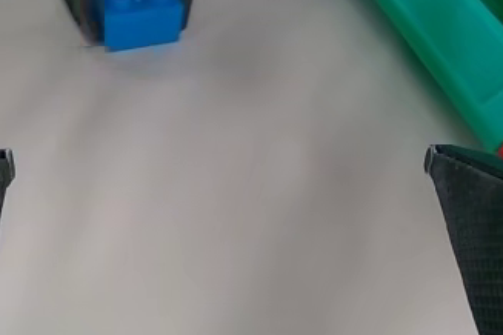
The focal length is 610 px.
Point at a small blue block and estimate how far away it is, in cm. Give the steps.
Pixel: (139, 16)
Endpoints: (101, 22), (183, 9)
Size in the image = √((183 - 101)² + (22 - 9)²) = 83 px
True size ≈ 3.2 cm
Distance = focal length · true size / size in the image = 610 · 3.2 / 83 = 23.5 cm
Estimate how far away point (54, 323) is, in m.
0.18
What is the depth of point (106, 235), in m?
0.20
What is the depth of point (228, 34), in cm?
25.8
